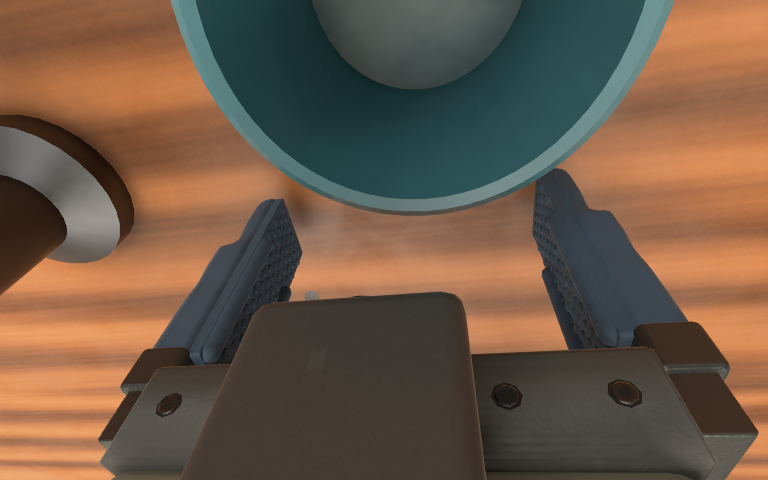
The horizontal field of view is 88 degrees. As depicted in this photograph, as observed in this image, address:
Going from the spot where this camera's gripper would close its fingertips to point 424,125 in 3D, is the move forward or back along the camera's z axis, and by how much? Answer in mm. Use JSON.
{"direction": "back", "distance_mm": 47}

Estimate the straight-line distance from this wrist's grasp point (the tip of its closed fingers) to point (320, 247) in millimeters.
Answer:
51

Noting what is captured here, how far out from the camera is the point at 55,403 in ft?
0.966

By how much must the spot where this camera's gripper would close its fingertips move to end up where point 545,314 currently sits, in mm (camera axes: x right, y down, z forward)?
(73, 48, 45)

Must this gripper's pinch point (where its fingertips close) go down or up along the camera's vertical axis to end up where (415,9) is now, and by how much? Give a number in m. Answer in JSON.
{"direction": "up", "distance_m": 0.060}

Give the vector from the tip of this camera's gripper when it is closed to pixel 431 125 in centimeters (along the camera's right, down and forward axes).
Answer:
(0.3, -2.2, -4.8)

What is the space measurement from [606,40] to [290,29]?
7.3cm

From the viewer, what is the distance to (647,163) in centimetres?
15.1

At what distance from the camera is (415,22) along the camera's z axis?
4.84 inches

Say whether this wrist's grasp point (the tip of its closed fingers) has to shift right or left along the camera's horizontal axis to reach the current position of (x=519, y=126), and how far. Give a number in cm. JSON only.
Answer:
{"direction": "right", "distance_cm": 2.0}

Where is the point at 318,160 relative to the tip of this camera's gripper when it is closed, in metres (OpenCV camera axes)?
(-0.023, -0.007, -0.075)

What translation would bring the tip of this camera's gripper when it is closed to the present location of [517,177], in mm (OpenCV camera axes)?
(16, -2, -82)

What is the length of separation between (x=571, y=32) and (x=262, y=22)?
0.065m

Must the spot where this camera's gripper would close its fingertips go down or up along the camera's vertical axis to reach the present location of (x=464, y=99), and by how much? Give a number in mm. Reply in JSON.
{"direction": "up", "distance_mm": 31}

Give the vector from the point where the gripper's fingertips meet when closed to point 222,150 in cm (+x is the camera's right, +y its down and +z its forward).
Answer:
(-7.5, -2.6, 0.3)

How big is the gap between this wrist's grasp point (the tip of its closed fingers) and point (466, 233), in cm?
3.3

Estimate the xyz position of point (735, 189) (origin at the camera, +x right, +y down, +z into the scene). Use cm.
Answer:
(13.6, -2.0, 15.5)

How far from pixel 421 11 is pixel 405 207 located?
7.5 cm

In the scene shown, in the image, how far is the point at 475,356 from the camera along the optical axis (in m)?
0.072

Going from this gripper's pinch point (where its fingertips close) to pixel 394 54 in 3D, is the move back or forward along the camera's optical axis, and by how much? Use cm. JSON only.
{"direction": "back", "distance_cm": 2.9}
